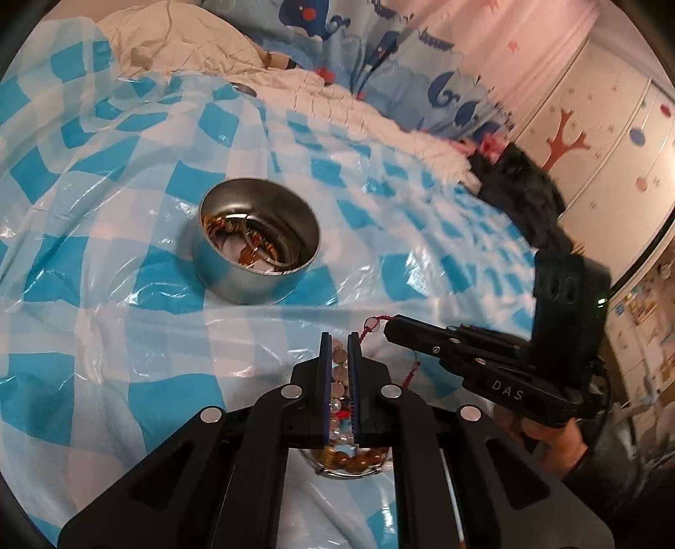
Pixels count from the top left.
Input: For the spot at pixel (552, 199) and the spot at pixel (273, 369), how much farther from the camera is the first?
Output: 71.6 centimetres.
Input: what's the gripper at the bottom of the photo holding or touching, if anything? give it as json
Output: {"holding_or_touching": "a string of beads"}
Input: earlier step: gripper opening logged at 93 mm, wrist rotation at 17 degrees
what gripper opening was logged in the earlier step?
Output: the gripper opening was logged at 93 mm.
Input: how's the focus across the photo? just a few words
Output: middle fairly sharp, edges blurry
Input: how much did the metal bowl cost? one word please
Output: unknown
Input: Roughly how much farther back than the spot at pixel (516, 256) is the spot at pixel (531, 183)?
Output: 16.9 centimetres.
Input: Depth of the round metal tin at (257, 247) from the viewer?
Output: 20.0 centimetres.
